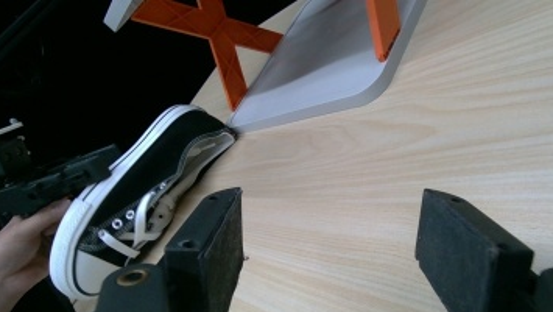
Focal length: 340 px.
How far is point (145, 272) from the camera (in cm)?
6.7
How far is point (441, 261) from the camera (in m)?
0.09
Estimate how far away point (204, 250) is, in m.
0.07
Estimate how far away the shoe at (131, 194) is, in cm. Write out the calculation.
Physical size ≈ 8.2 cm
Endpoints: (111, 173), (164, 228)
Apparent size = √((164 − 111)² + (228 − 173)²) = 76 px
Depth = focal length × physical size ÷ apparent size = 340 × 8.2 ÷ 76 = 36.7 cm
